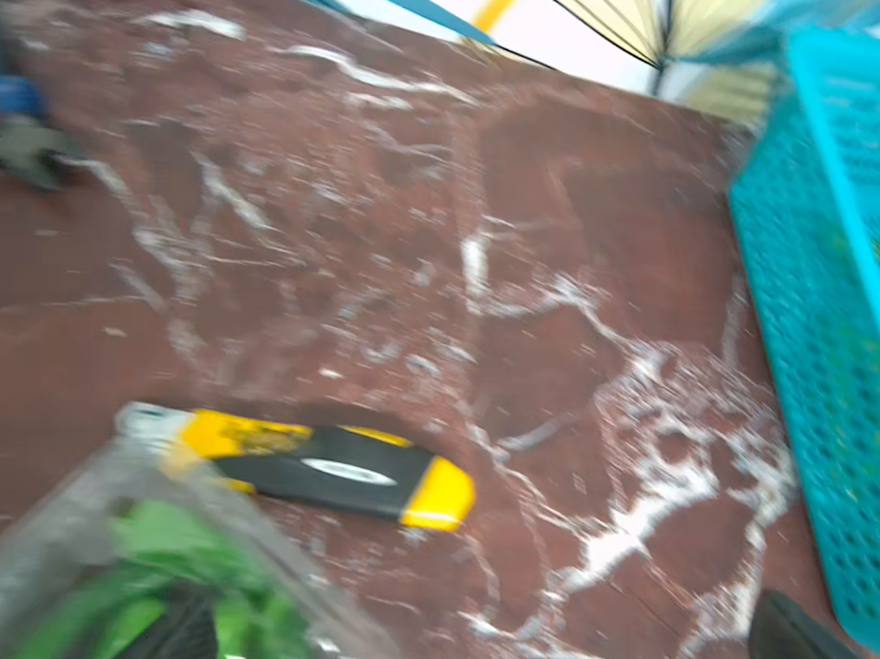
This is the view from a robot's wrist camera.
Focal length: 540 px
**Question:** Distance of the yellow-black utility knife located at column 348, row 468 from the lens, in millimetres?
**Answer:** 245 millimetres.

